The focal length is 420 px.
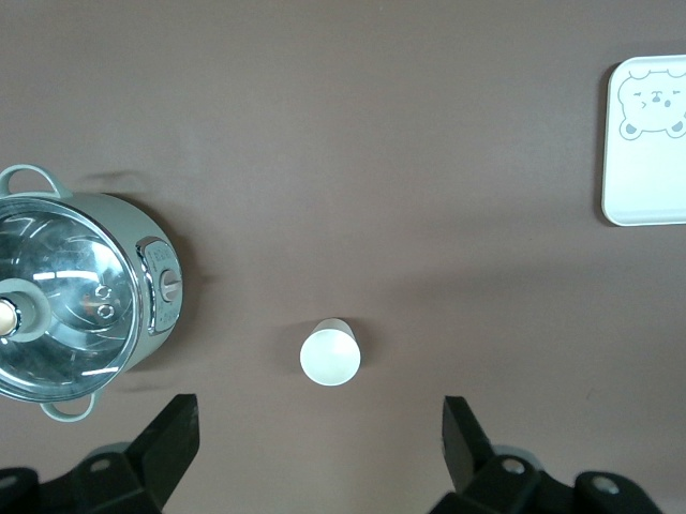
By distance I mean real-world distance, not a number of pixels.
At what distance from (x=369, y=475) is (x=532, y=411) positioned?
27.0 centimetres

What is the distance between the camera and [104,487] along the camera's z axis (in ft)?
0.32

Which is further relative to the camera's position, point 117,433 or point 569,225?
point 117,433

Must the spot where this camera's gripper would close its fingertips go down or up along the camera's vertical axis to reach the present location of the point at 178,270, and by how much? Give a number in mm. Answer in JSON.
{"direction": "up", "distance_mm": 51}

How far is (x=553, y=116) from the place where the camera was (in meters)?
0.56

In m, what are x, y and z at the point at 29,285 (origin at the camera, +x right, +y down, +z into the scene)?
(-0.339, 0.025, 0.440)

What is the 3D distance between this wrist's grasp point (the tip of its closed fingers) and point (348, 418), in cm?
50.0

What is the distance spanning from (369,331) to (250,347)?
0.584ft

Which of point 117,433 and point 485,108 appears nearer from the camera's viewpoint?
point 485,108

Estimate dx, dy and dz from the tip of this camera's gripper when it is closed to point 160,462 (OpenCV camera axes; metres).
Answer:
(-0.045, -0.003, -0.042)

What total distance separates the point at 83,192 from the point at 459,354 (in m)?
0.59

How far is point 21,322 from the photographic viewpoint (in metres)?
0.42

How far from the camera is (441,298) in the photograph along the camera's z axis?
1.976 ft

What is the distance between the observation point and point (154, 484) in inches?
4.68

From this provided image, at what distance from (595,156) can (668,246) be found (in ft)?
0.56

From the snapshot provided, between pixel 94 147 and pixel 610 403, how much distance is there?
2.756 feet

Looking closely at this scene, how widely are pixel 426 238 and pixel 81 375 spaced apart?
0.48 meters

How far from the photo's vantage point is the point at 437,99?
559 millimetres

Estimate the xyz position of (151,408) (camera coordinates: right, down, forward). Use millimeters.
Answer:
(-299, 225, 633)

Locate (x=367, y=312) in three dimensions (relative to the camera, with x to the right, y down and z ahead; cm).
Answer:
(3.0, 7.4, 60.7)

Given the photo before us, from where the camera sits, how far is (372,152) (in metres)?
0.57

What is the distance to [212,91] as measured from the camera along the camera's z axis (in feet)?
1.84

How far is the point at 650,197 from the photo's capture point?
57.4 centimetres

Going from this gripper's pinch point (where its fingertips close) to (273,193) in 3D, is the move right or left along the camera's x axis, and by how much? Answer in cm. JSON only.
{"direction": "left", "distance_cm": 9.1}

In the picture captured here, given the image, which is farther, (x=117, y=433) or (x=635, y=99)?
(x=117, y=433)
